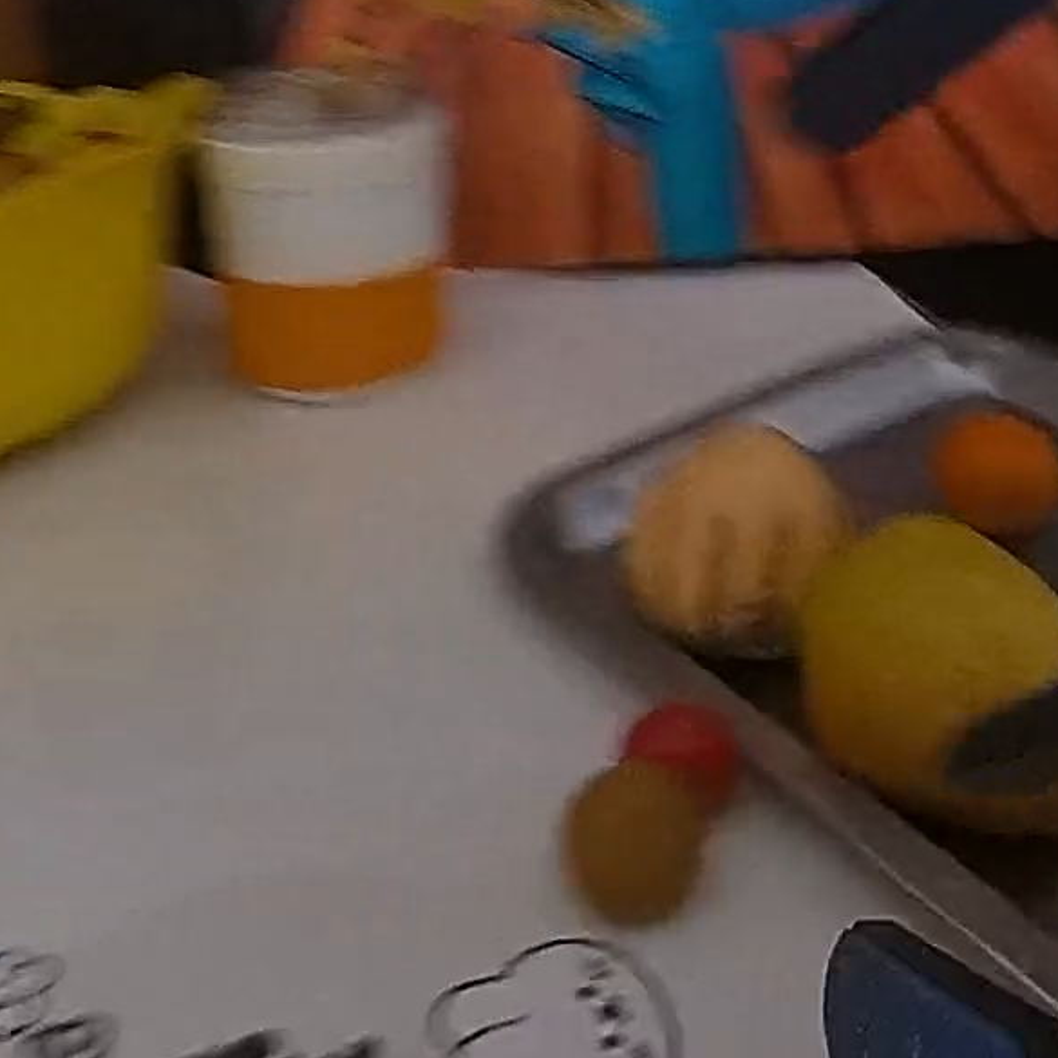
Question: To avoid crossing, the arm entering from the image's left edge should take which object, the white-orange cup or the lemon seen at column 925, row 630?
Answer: the white-orange cup

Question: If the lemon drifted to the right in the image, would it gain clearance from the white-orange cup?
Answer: yes

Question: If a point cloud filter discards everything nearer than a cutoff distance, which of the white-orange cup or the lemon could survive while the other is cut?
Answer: the white-orange cup

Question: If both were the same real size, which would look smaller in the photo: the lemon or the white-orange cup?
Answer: the white-orange cup

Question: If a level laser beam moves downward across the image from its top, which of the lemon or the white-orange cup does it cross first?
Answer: the white-orange cup

